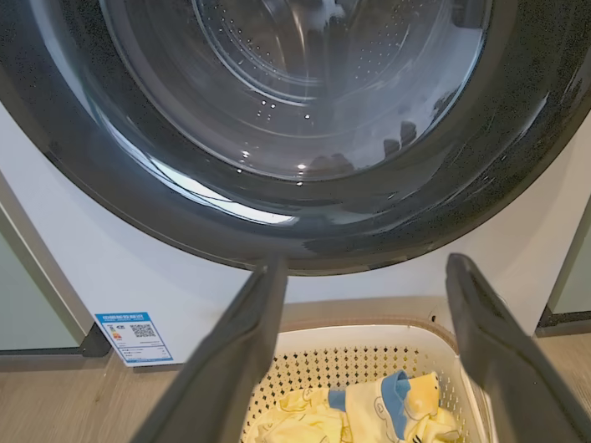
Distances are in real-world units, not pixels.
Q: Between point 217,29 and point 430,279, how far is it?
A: 0.360 metres
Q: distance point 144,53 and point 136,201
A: 0.130 metres
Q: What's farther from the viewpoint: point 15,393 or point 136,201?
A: point 15,393
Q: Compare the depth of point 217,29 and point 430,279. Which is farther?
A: point 430,279
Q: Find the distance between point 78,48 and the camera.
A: 0.340 metres
